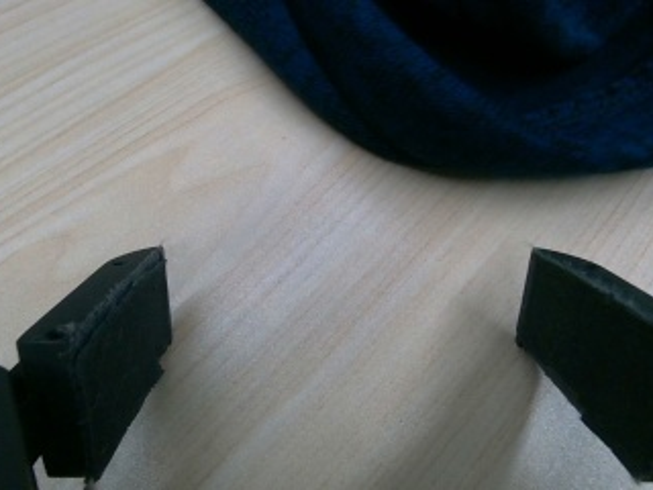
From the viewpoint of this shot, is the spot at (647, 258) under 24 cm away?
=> yes
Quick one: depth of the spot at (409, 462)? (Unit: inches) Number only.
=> 3.8
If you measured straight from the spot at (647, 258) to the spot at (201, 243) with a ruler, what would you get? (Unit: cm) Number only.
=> 12.0
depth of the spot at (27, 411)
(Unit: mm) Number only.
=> 60
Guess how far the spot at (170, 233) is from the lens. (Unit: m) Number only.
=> 0.118
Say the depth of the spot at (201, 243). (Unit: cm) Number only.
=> 11.7
